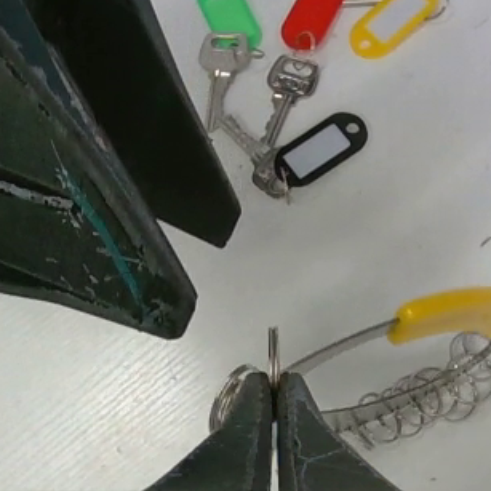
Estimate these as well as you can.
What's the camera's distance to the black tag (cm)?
29 centimetres.
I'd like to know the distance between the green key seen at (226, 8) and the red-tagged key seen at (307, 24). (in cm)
4 centimetres.
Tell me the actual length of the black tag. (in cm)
5 centimetres.
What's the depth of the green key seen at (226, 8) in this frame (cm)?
31 centimetres.
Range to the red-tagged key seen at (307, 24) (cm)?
30 centimetres.
